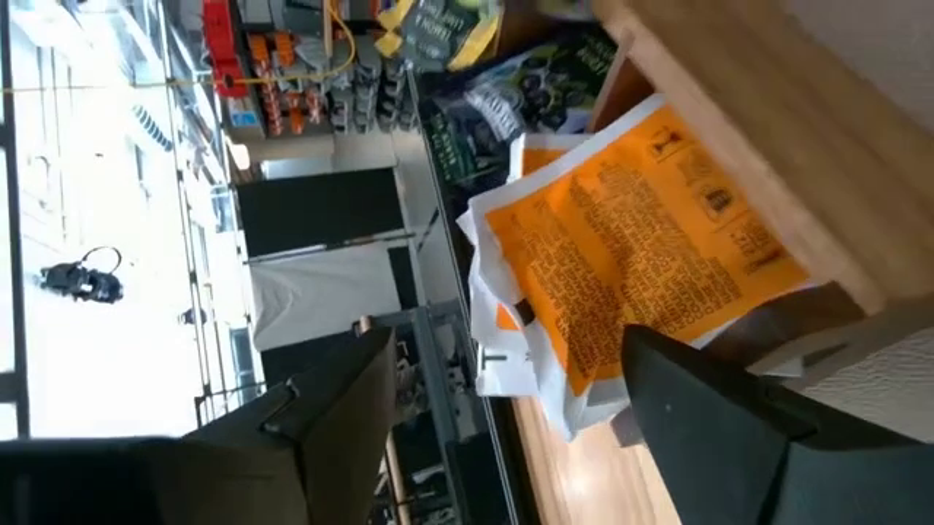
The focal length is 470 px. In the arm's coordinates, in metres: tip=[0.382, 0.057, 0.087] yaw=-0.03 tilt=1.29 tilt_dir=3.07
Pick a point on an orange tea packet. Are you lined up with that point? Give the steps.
Orange tea packet: at (641, 239)
Spot straight below the gripper: (575, 340)
Gap right in the image ≈ -0.006 m, after correcting for the viewing angle (in raw pixels, the point is right of the landing spot)
Gap up in the image ≈ 0.022 m
Image right, in the arm's axes = (cos(yaw), sin(yaw)) = (cos(-0.03), sin(-0.03)) = (1.000, -0.030)
Image up, in the arm's axes = (-sin(yaw), cos(yaw)) = (0.030, 1.000)
Move = gap right · image right + gap up · image up = -0.006 · (1.000, -0.030) + 0.022 · (0.030, 1.000) = (-0.005, 0.022) m
Target = tip + move = (0.382, 0.057) + (-0.005, 0.022) = (0.377, 0.079) m
Distance to move = √((-0.005)² + 0.022²) = 0.023 m
Lined up (within 0.02 m)? 0.023 ≥ 0.02, so no
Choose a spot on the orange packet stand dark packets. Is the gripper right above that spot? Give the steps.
Orange packet stand dark packets: at (510, 95)
Spot straight below the gripper: (575, 340)
Gap right in the image ≈ -0.083 m
Gap up in the image ≈ 0.059 m
Image right, in the arm's axes = (cos(yaw), sin(yaw)) = (cos(-0.03), sin(-0.03)) = (1.000, -0.030)
Image up, in the arm's axes = (-sin(yaw), cos(yaw)) = (0.030, 1.000)
Move = gap right · image right + gap up · image up = -0.083 · (1.000, -0.030) + 0.059 · (0.030, 1.000) = (-0.081, 0.061) m
Target = tip + move = (0.382, 0.057) + (-0.081, 0.061) = (0.301, 0.118) m
Distance to move = √((-0.081)² + 0.061²) = 0.101 m
Lined up (within 0.02 m)? 0.101 ≥ 0.02, so no
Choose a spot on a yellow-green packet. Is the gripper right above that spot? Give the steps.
Yellow-green packet: at (437, 29)
Spot straight below the gripper: (575, 340)
Gap right in the image ≈ -0.129 m
Gap up in the image ≈ 0.087 m
Image right, in the arm's axes = (cos(yaw), sin(yaw)) = (cos(-0.03), sin(-0.03)) = (1.000, -0.030)
Image up, in the arm's axes = (-sin(yaw), cos(yaw)) = (0.030, 1.000)
Move = gap right · image right + gap up · image up = -0.129 · (1.000, -0.030) + 0.087 · (0.030, 1.000) = (-0.126, 0.091) m
Target = tip + move = (0.382, 0.057) + (-0.126, 0.091) = (0.256, 0.148) m
Distance to move = √((-0.126)² + 0.091²) = 0.155 m
Lined up (within 0.02 m)? 0.155 ≥ 0.02, so no
